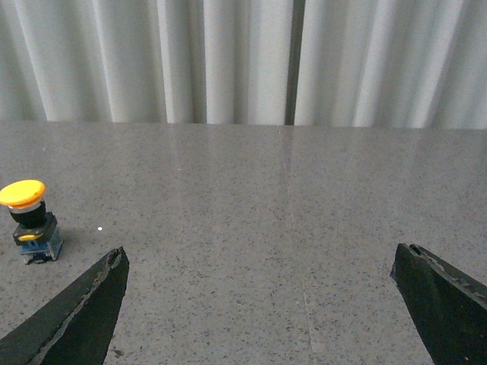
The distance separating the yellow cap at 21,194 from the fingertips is 10.7 in.
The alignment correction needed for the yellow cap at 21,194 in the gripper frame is 7.5 in left and 3.5 in down.
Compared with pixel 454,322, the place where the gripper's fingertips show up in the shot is higher.
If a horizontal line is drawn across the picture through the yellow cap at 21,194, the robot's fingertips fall below it.
